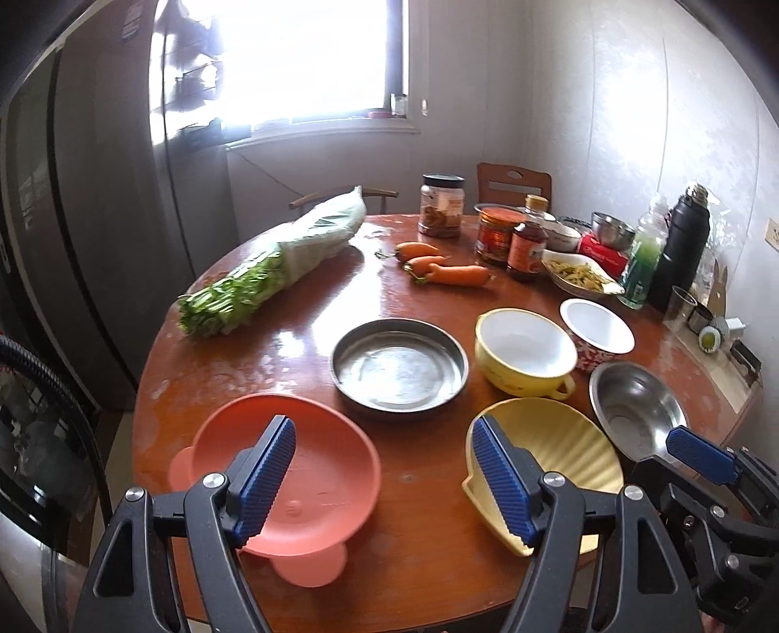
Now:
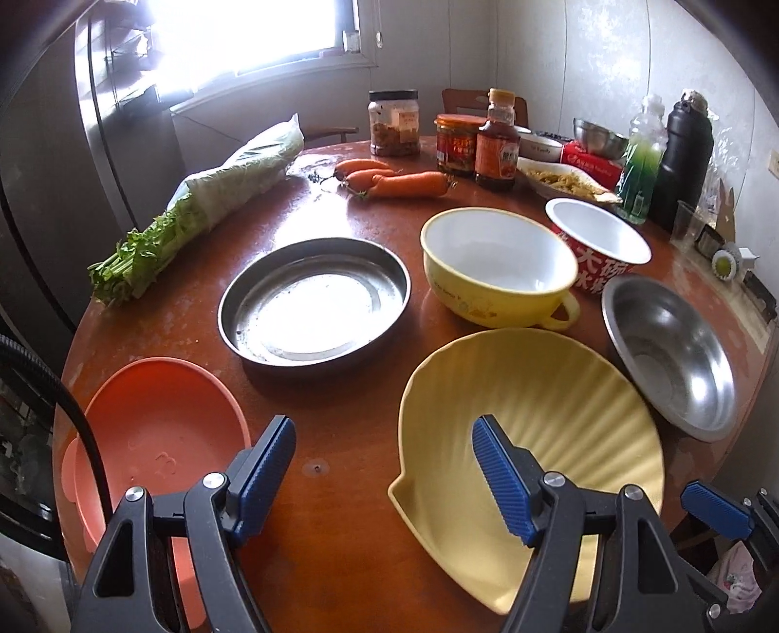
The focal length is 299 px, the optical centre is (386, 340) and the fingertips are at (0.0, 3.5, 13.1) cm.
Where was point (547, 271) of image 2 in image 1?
[556, 360]
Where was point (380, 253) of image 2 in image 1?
[444, 338]
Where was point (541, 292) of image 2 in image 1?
[550, 376]
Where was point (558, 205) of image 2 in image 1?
[570, 306]
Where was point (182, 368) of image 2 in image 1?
[308, 404]
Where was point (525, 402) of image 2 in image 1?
[537, 444]
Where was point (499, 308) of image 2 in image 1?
[524, 385]
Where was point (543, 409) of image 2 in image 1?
[547, 448]
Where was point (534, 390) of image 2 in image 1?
[542, 437]
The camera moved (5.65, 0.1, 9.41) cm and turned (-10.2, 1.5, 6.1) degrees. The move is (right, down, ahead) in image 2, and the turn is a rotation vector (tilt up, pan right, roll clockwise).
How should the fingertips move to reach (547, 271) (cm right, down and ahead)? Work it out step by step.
Same point in image 1: (556, 360)
Lens distortion: too large to triangulate
Depth ≈ 19.9 cm
Right of the camera ≈ 12.2 cm
Down from the camera ≈ -5.2 cm
Offset = (right, down, depth) − fingertips = (12.2, -5.2, 19.9) − (0.0, 3.5, 13.1) = (12.2, -8.7, 6.8) cm
Between the fingers? no
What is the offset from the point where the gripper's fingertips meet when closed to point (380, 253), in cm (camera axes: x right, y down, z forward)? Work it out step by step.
Same point in image 1: (444, 338)
Lens distortion: small
With the camera's turn undone = (444, 338) rotated by (10.2, -1.5, -6.1) degrees = (434, 278)
Disparity in x = 434 − 380 = 54 px
Pixels from centre = 434 − 386 = 48 px
Depth = (focal length × move right − pixels from centre × move ahead) ÷ disparity = (299 × 5.65 − 48 × 9.41) ÷ 54 = (1689.35 − 451.68) ÷ 54 = 1237.67 ÷ 54 = 22.9 cm
Right of the camera = (x − centre x) × depth ÷ focal length = (380 − 386) × 22.9 ÷ 299 = -0.5 cm
Down from the camera = (y − centre y) × depth ÷ focal length = (253 − 340) × 22.9 ÷ 299 = -6.7 cm
Offset = (right, down, depth) − fingertips = (-0.5, -6.7, 22.9) − (0.0, 3.5, 13.1) = (-0.5, -10.2, 9.8) cm
Between the fingers? no
